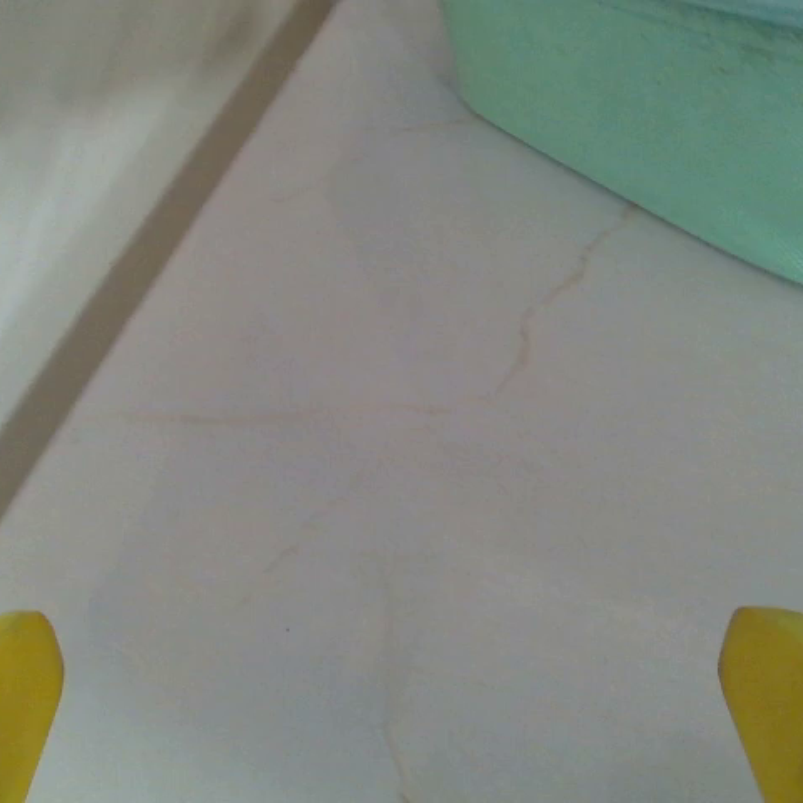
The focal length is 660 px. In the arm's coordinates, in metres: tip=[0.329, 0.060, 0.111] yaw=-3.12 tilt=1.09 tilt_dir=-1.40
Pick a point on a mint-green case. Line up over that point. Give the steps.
Mint-green case: pixel (678, 117)
Going straight down, the gripper lands at: (500, 734)
Offset right in the image ≈ 0.079 m
Offset up in the image ≈ 0.156 m
Image right, in the arm's axes = (cos(yaw), sin(yaw)) = (cos(-3.12), sin(-3.12)) = (-1.000, -0.022)
Image up, in the arm's axes = (-sin(yaw), cos(yaw)) = (0.022, -1.000)
Move = offset right × image right + offset up × image up = 0.079 × (-1.000, -0.022) + 0.156 × (0.022, -1.000) = (-0.076, -0.158) m
Goal = tip + move = (0.329, 0.060) + (-0.076, -0.158) = (0.253, -0.098) m
Distance to move = √((-0.076)² + (-0.158)²) = 0.175 m
Lined up before moving (within 0.02 m)? 0.175 ≥ 0.02, so no
